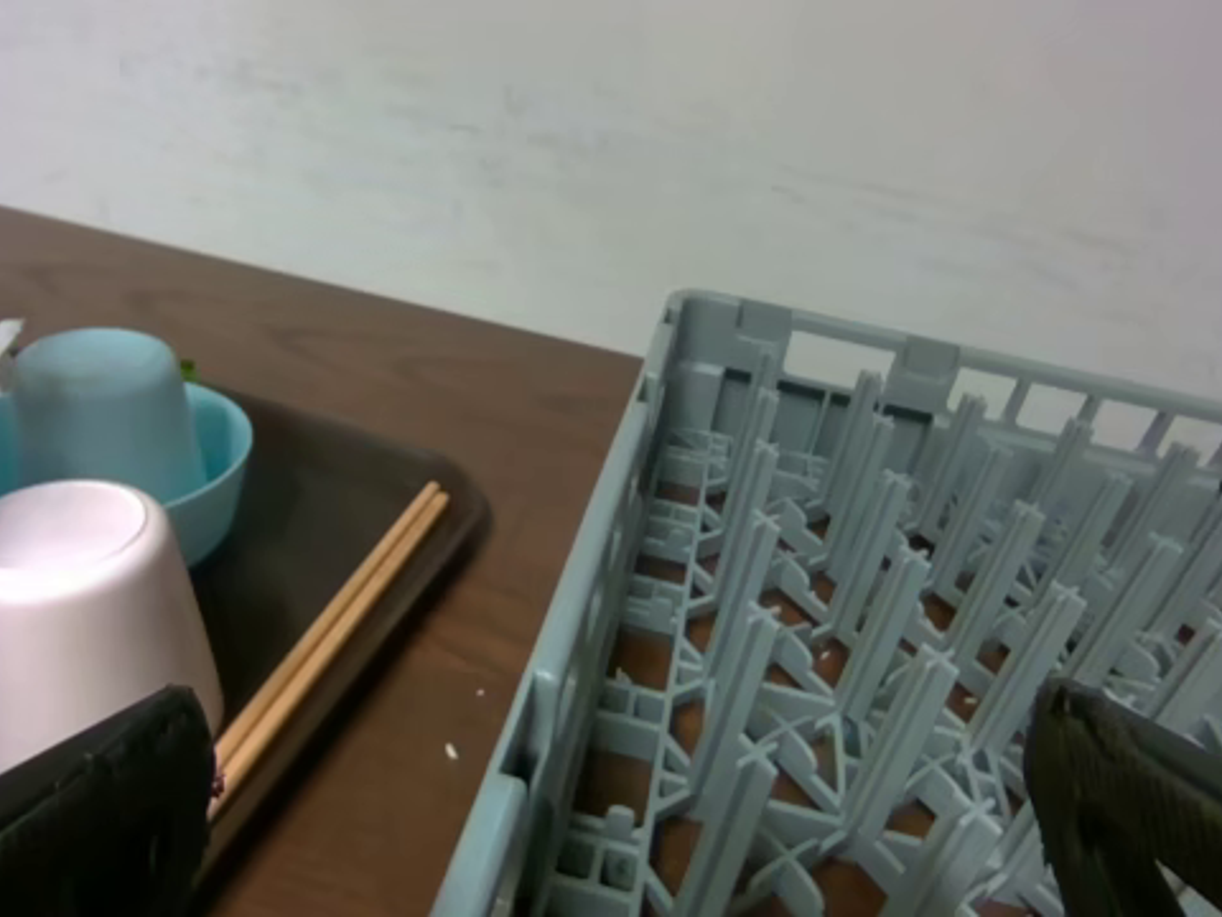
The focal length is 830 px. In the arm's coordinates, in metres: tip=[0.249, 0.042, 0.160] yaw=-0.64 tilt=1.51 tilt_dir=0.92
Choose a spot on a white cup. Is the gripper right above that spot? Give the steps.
White cup: pixel (75, 615)
Going straight down, the gripper lands: below the picture
Gap right in the picture ≈ -0.128 m
Gap up in the picture ≈ 0.100 m
Picture right, in the arm's axes = (cos(yaw), sin(yaw)) = (cos(-0.64), sin(-0.64)) = (0.802, -0.597)
Picture up, in the arm's axes = (-sin(yaw), cos(yaw)) = (0.597, 0.802)
Move = gap right × picture right + gap up × picture up = -0.128 × (0.802, -0.597) + 0.100 × (0.597, 0.802) = (-0.043, 0.157) m
Target = tip + move = (0.249, 0.042) + (-0.043, 0.157) = (0.206, 0.199) m
Distance to move = √((-0.043)² + 0.157²) = 0.163 m
Lined up (within 0.02 m)? 0.163 ≥ 0.02, so no
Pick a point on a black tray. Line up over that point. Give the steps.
Black tray: pixel (334, 480)
Going straight down, the gripper lands: below the picture
Gap right in the picture ≈ -0.118 m
Gap up in the picture ≈ 0.292 m
Picture right, in the arm's axes = (cos(yaw), sin(yaw)) = (cos(-0.64), sin(-0.64)) = (0.802, -0.597)
Picture up, in the arm's axes = (-sin(yaw), cos(yaw)) = (0.597, 0.802)
Move = gap right × picture right + gap up × picture up = -0.118 × (0.802, -0.597) + 0.292 × (0.597, 0.802) = (0.080, 0.305) m
Target = tip + move = (0.249, 0.042) + (0.080, 0.305) = (0.329, 0.347) m
Distance to move = √(0.080² + 0.305²) = 0.315 m
Lined up already (within 0.02 m)? 0.315 ≥ 0.02, so no
